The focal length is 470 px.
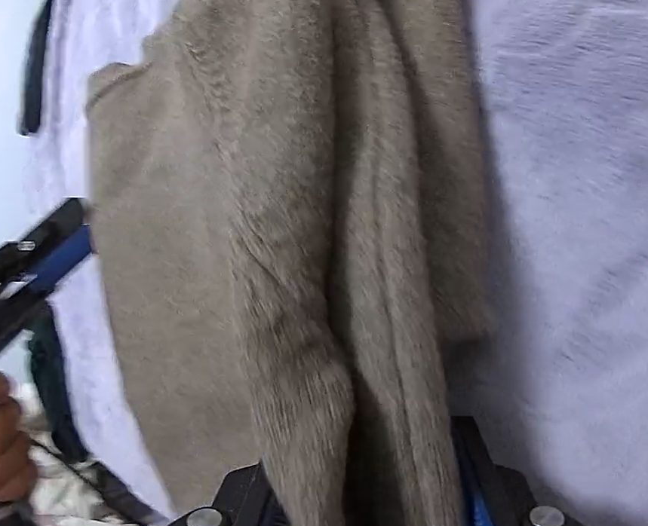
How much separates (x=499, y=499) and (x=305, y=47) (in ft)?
0.362

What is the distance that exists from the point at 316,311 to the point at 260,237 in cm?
2.1

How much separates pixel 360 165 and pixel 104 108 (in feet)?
0.669

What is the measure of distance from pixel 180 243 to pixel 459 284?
4.12 inches

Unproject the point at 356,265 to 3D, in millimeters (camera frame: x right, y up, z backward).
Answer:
(7, -1, -99)

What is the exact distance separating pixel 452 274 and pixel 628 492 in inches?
2.54

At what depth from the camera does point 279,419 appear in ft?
0.307

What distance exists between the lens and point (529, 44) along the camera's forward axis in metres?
0.094

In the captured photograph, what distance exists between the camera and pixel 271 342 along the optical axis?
0.097 meters

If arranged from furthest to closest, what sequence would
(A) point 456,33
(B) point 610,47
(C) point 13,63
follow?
1. (C) point 13,63
2. (A) point 456,33
3. (B) point 610,47

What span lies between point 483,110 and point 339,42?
0.041m

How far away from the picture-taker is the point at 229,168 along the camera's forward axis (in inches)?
4.51

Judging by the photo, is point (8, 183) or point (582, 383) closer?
point (582, 383)

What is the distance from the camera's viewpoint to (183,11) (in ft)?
0.454

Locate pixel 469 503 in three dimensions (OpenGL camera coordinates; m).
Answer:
(0.029, -0.048, -0.082)

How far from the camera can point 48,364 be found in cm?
72.4

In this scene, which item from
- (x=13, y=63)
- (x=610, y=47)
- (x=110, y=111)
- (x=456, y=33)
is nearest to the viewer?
(x=610, y=47)

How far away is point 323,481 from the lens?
8.7 cm

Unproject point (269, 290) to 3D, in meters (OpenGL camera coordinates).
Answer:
(-0.012, -0.006, -0.099)

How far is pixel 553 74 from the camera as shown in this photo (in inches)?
3.55

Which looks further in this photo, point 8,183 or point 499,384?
point 8,183

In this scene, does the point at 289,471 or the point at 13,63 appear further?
the point at 13,63

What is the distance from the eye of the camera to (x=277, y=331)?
9.8 cm
